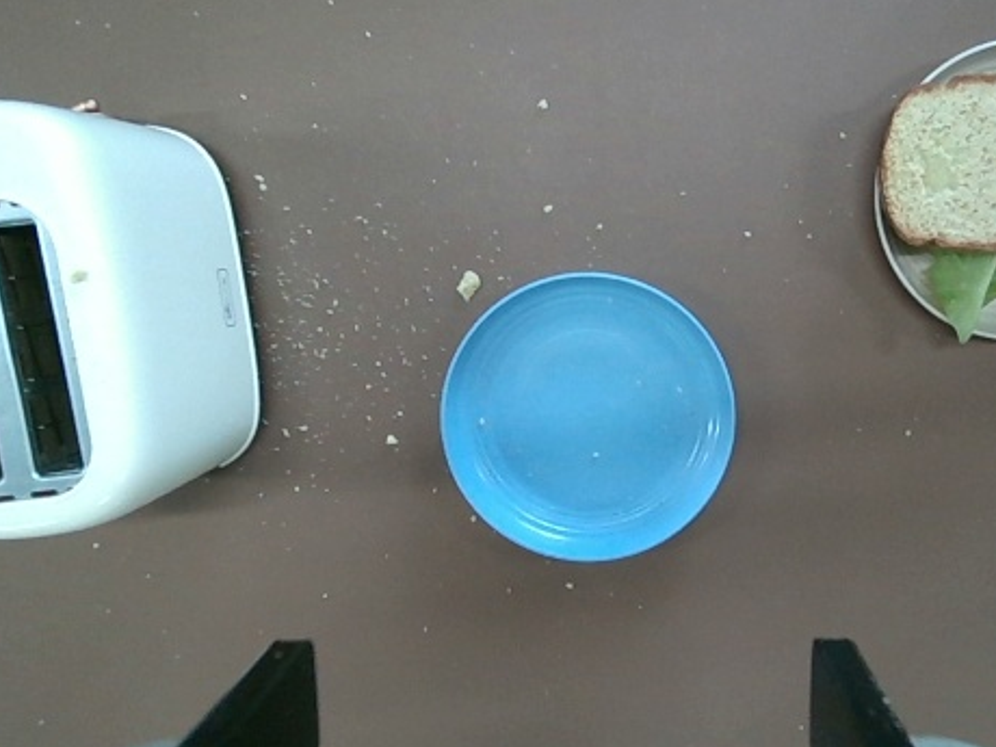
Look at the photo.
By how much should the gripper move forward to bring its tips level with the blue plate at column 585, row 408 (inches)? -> 16.5 inches
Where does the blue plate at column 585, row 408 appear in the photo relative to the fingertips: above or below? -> above
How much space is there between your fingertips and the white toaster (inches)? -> 14.2 inches
